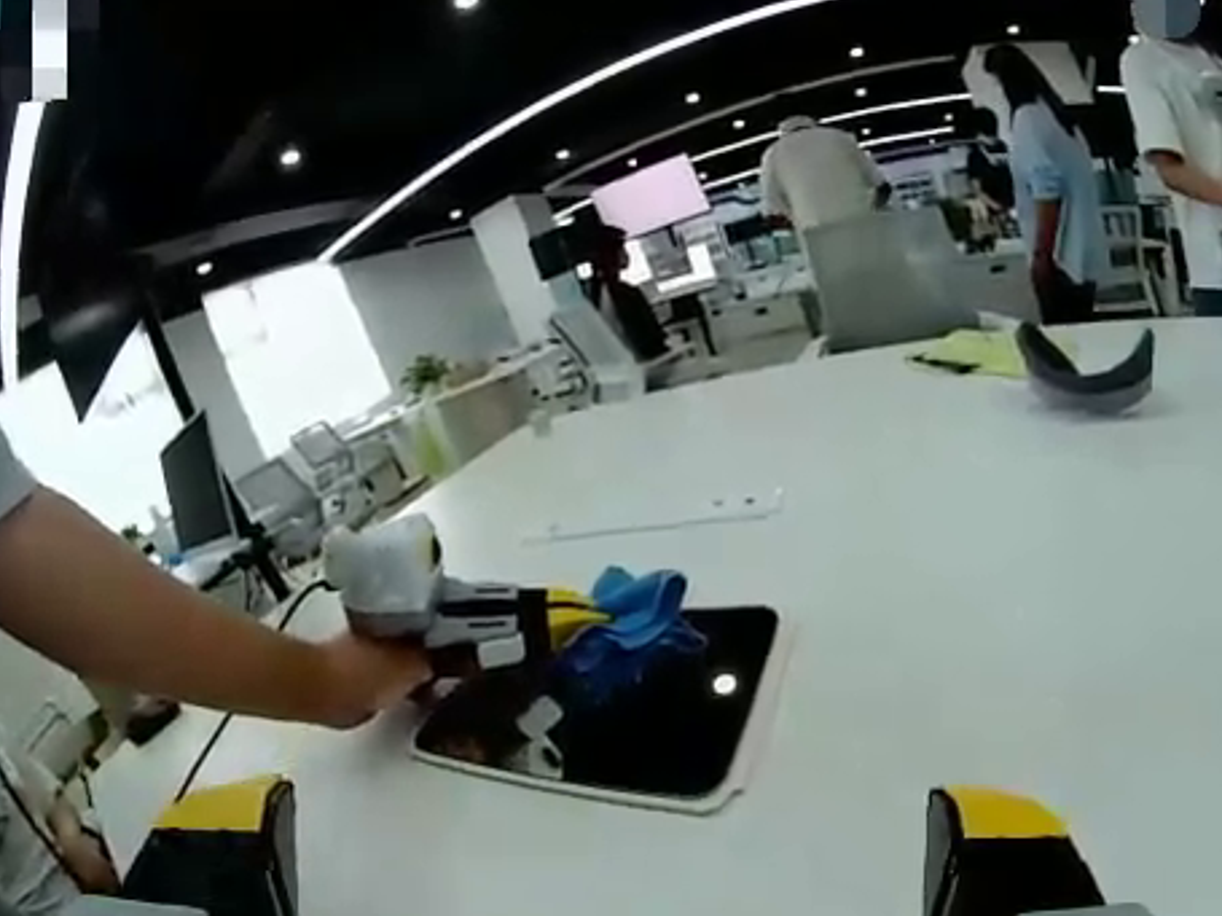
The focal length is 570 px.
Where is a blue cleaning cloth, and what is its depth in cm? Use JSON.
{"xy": [608, 659], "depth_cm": 36.0}
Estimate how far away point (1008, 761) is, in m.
0.19
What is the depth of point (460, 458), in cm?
393.1
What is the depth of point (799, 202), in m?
1.86
